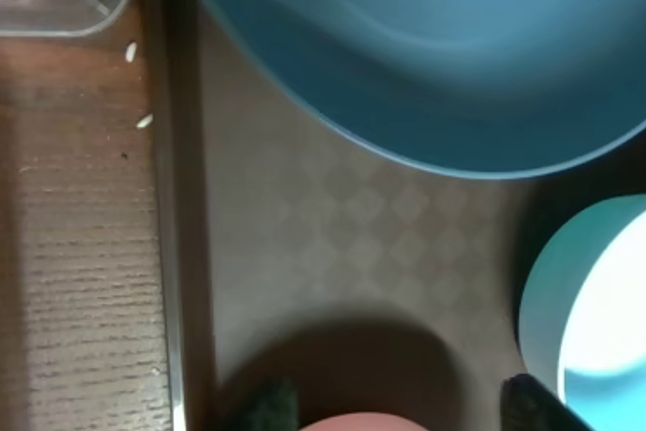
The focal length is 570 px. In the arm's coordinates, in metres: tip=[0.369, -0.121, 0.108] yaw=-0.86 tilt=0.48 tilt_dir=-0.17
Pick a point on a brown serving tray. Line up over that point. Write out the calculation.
Brown serving tray: at (348, 258)
Where the gripper would land: (270, 251)
Error right in the picture ≈ 0.029 m
Error up in the picture ≈ -0.005 m
Picture right, in the arm's axes = (cos(yaw), sin(yaw)) = (cos(-0.86), sin(-0.86)) = (0.652, -0.758)
Picture up, in the arm's axes = (-sin(yaw), cos(yaw)) = (0.758, 0.652)
Move = error right × picture right + error up × picture up = 0.029 × (0.652, -0.758) + (-0.005) × (0.758, 0.652) = (0.015, -0.025) m
Goal = tip + move = (0.369, -0.121) + (0.015, -0.025) = (0.384, -0.146) m
Length of the move = √(0.015² + (-0.025)²) = 0.029 m
Lined up to begin with (within 0.02 m)? 0.029 ≥ 0.02, so no
